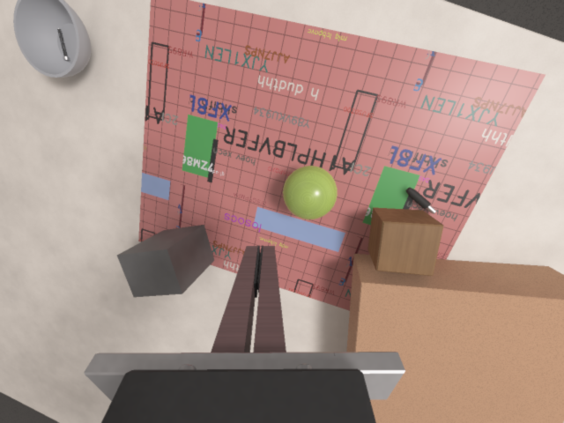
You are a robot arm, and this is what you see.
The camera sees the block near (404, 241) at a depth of 22.1 cm.
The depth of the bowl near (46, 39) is 27.5 cm.
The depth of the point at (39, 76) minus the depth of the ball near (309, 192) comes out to 8.0 cm.
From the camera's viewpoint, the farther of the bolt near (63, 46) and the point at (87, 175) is the point at (87, 175).
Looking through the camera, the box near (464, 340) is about 22.6 cm away.
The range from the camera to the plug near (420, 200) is 24.9 cm.
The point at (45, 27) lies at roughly 27.0 cm from the camera.
